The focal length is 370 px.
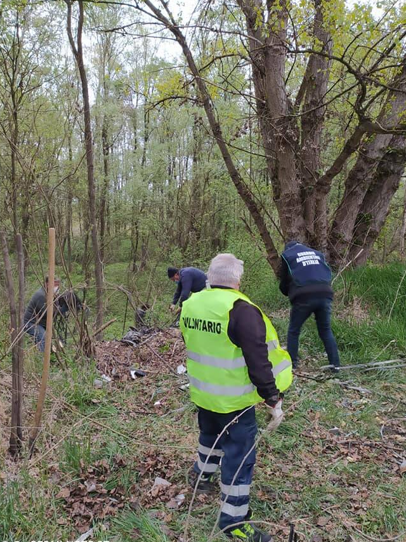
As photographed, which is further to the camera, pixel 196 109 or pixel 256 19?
pixel 196 109

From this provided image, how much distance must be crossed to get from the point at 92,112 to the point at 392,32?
52.0 feet

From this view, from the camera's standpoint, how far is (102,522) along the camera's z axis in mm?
2493

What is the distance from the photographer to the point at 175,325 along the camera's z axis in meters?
7.28

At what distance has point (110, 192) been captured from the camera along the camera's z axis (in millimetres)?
18020

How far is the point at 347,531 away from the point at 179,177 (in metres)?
17.0

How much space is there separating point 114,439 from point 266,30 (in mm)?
5666

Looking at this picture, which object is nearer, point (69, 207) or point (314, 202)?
point (314, 202)

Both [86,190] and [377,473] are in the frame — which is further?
[86,190]

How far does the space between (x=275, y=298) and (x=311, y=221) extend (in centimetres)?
168

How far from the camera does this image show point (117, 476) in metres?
2.96

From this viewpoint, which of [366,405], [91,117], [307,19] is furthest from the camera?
[91,117]

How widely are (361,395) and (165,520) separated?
2762 mm

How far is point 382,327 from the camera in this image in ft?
17.3

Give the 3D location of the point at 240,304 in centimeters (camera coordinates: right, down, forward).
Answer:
(23, 21, 232)

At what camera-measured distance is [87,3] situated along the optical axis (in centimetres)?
683

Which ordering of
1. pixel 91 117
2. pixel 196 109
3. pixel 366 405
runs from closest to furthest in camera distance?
pixel 366 405 < pixel 196 109 < pixel 91 117

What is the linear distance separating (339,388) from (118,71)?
21.1 feet

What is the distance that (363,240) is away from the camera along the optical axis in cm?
758

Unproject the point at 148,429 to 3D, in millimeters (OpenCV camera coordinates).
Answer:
(-548, 1590, 3680)

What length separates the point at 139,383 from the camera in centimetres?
490

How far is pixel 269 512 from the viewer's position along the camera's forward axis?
2.64m

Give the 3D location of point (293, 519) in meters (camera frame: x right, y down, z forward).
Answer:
(0.64, 1.77, 2.58)
